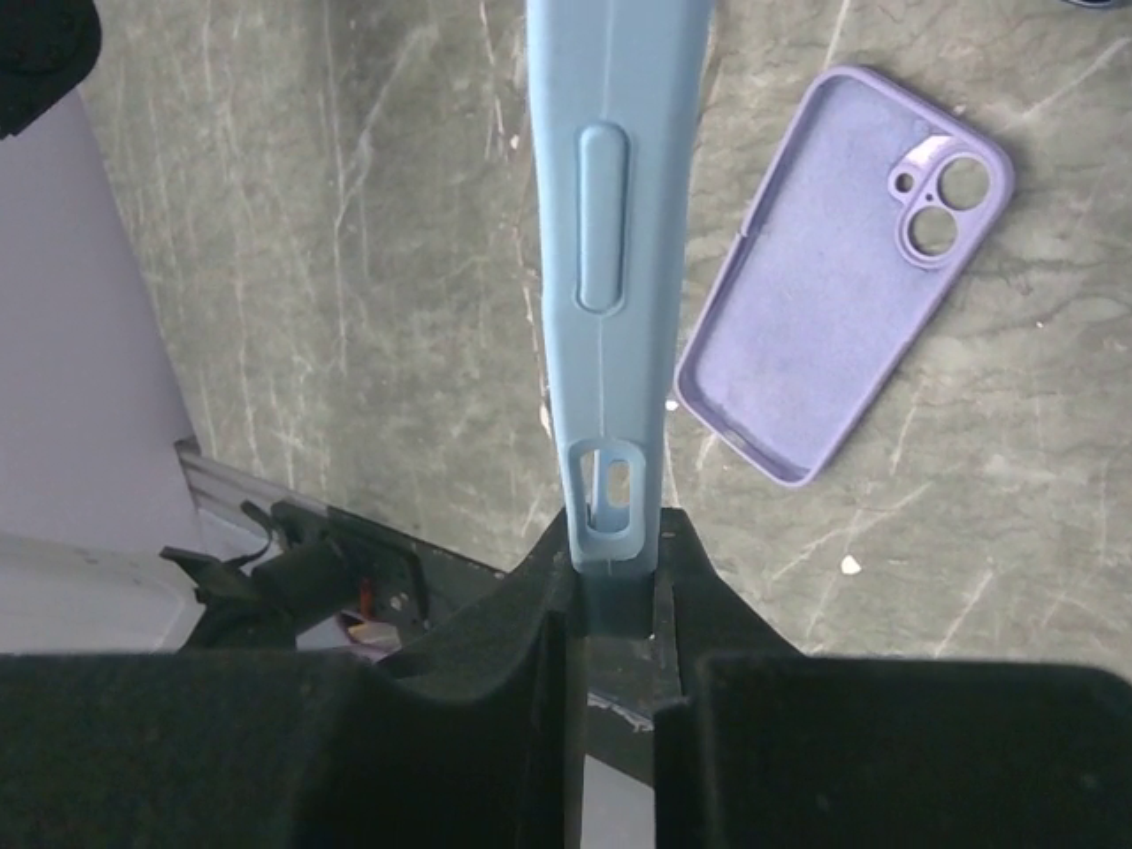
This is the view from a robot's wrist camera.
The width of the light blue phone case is 80 millimeters.
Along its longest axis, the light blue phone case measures 155 millimeters.
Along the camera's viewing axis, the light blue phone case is 292 millimeters out.
